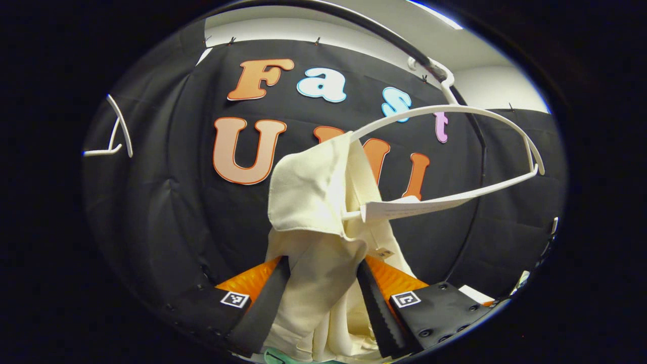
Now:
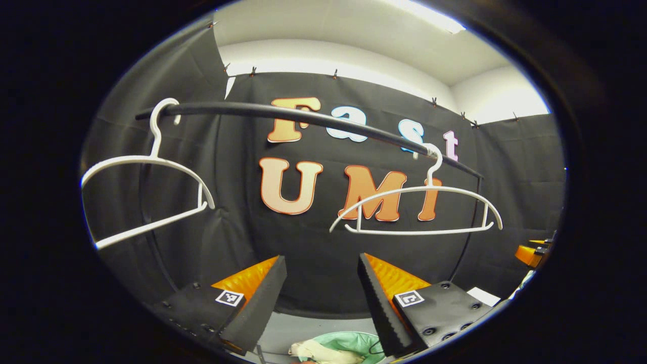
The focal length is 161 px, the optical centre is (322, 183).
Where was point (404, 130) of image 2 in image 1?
[388, 97]
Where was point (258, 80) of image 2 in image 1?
[234, 47]
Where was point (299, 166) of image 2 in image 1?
[258, 124]
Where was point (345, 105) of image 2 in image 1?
[323, 67]
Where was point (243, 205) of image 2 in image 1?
[195, 175]
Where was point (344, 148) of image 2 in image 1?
[316, 109]
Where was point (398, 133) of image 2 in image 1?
[381, 98]
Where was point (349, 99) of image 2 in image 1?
[328, 62]
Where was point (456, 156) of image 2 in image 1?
[445, 135]
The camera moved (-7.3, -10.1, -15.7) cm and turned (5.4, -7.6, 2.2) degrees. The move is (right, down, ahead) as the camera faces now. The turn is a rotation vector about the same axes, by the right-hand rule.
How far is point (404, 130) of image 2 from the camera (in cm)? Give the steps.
In image 1: (388, 97)
Lens distortion: too large to triangulate
Estimated depth: about 82.1 cm
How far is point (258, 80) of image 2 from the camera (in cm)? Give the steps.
In image 1: (234, 47)
Lens distortion: too large to triangulate
Estimated depth: about 84.4 cm
